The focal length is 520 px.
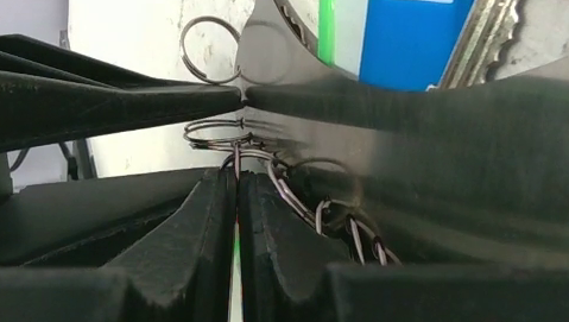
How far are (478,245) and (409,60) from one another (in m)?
0.035

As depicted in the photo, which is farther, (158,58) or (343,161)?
(158,58)

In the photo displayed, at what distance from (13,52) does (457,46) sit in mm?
132

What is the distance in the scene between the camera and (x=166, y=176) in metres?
0.161

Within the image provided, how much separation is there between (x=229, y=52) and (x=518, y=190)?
4.75 inches

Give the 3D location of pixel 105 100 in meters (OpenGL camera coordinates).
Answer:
(-0.045, 0.015, -0.124)

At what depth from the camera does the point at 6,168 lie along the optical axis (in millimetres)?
163

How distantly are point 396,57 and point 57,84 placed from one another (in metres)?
0.077

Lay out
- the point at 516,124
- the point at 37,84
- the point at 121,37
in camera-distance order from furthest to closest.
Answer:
1. the point at 121,37
2. the point at 37,84
3. the point at 516,124

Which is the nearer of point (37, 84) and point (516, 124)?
point (516, 124)

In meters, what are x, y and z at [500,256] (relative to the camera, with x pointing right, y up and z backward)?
(0.035, -0.015, -0.087)

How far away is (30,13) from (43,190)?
568 mm

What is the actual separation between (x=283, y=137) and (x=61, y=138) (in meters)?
0.058

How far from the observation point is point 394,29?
0.099 metres

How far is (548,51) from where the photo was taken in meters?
0.076

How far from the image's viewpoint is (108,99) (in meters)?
0.125

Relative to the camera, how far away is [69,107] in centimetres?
11.9

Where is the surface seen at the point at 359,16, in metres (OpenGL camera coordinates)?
(0.016, 0.031, -0.110)

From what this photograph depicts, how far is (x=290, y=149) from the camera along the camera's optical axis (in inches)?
5.55

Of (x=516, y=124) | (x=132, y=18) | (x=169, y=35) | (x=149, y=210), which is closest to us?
(x=516, y=124)

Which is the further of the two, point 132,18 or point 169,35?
point 132,18

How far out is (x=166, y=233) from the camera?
93 millimetres

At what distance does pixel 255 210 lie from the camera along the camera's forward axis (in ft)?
0.354
